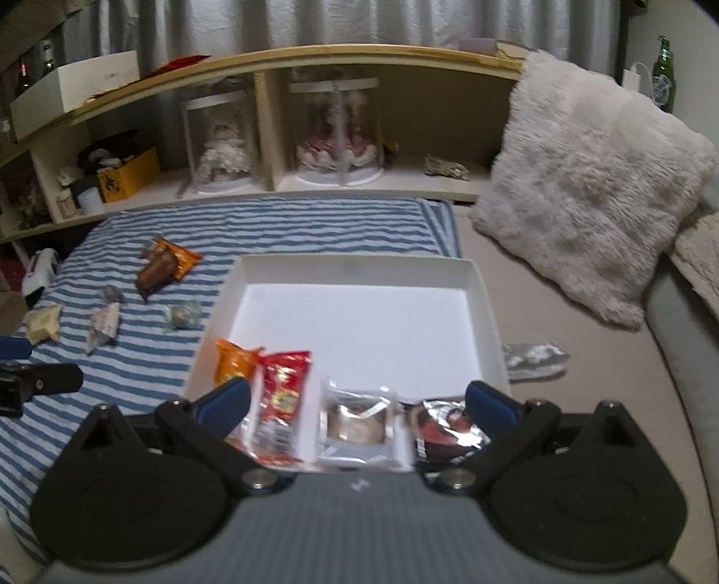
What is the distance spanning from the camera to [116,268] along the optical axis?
0.475 meters

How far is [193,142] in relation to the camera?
1.929 ft

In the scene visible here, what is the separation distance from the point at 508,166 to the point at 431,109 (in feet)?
1.205

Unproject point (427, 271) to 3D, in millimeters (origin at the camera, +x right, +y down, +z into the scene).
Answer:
(93, -46, 440)

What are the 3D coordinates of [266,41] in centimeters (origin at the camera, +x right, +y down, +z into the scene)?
(-24.1, -69.2, 65.0)

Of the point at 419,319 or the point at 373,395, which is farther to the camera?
the point at 419,319

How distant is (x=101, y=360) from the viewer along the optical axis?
354 mm

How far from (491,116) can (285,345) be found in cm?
76.8

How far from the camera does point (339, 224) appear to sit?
557 mm

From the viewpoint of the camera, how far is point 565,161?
0.380 metres

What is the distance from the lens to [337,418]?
0.986 feet

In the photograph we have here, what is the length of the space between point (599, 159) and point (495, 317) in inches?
11.07

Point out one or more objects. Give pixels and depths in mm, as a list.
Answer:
- white box (488, 315): 363 mm

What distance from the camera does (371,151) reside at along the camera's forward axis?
2.099 feet

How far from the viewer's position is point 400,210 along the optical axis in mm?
590

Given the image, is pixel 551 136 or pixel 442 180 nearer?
pixel 551 136

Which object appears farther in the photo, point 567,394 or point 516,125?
point 516,125

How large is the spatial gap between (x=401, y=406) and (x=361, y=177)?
495mm
